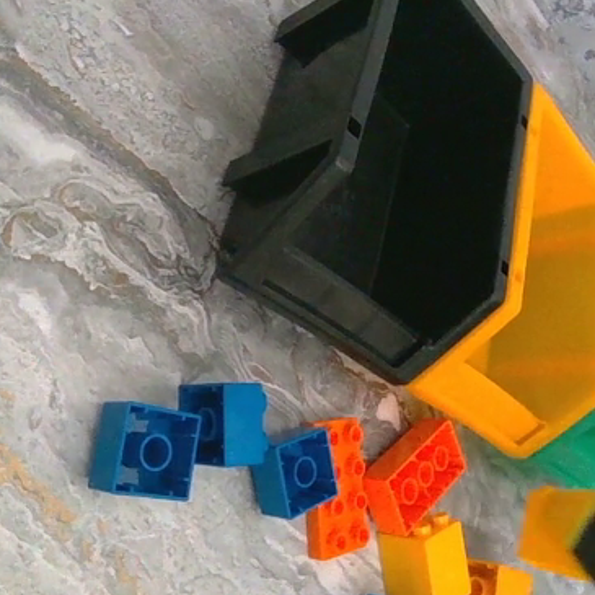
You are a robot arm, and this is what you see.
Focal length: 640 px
If only the blue square brick @ [145, 445] can move, must it move right to line up with the gripper? Write 1 for yes and 0 for no.
=> 1
Looking at the picture, are the fingertips to the right or to the left of the yellow bin @ [530, 372]?
=> Left.
When the blue square brick @ [145, 445] is moved over to the yellow bin @ [530, 372], does it end up farther from the camera or closer to it?
=> Farther.
In what sideways direction, relative to this photo, does the small yellow brick @ [426, 561] have to be moved to line up with the gripper?
=> Left.
Tell me if the blue square brick @ [145, 445] is up or down from the small yellow brick @ [426, 561] in this photo.
=> Up.
